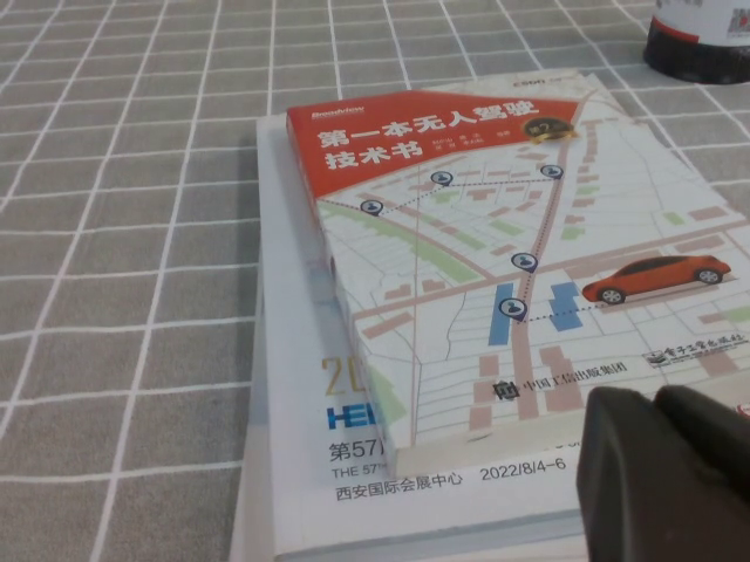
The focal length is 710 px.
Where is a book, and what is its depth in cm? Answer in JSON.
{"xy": [527, 256], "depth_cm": 29.3}
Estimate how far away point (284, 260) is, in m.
0.333
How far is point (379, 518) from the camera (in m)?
0.230
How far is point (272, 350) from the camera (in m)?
0.289
